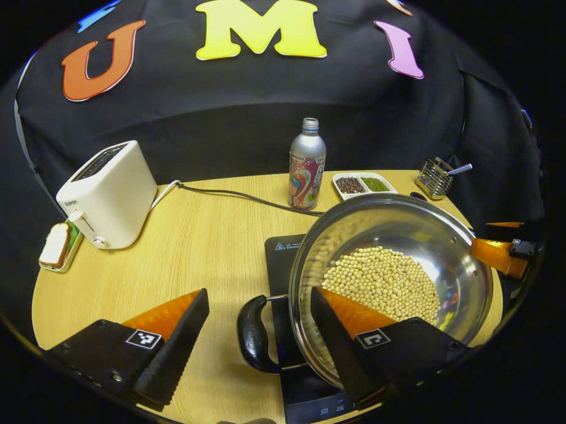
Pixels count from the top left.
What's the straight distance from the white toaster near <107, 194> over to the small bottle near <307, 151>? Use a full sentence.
Taking depth into account, the white toaster near <107, 194> and the small bottle near <307, 151> are 31.2 cm apart.
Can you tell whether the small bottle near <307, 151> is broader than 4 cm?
yes
